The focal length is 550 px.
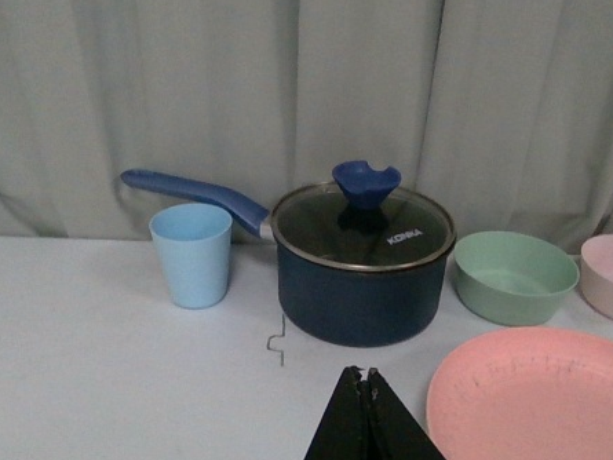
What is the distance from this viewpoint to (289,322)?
52.8cm

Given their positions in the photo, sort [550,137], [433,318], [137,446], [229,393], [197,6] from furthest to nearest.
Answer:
[550,137] → [433,318] → [197,6] → [229,393] → [137,446]

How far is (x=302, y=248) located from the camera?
46.8 centimetres

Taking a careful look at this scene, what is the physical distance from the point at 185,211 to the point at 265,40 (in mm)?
180

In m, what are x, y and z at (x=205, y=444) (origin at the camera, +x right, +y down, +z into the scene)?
(-0.075, 0.159, 0.399)

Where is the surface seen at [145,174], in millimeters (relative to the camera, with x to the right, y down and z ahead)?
(-169, -58, 578)

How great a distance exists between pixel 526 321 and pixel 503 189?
14.6 centimetres

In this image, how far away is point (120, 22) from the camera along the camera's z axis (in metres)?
0.51

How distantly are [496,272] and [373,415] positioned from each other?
558 mm

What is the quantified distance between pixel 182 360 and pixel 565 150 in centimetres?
43.8

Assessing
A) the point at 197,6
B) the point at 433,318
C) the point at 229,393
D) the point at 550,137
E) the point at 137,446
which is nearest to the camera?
the point at 137,446

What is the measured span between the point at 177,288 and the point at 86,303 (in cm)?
9.8

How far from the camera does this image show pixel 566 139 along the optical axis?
0.57 meters

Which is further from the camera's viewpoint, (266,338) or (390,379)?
(266,338)

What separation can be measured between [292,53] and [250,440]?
34.1 centimetres

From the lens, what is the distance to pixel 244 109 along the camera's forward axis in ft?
1.78

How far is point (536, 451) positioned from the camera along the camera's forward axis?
39.1cm

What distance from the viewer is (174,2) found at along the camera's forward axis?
0.48 m

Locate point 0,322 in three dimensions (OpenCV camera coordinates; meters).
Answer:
(-0.293, 0.089, 0.516)

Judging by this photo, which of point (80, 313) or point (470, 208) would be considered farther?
point (470, 208)

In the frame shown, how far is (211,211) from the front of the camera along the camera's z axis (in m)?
0.55

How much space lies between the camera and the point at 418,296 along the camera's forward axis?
1.579ft

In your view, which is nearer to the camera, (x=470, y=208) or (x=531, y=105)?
(x=531, y=105)
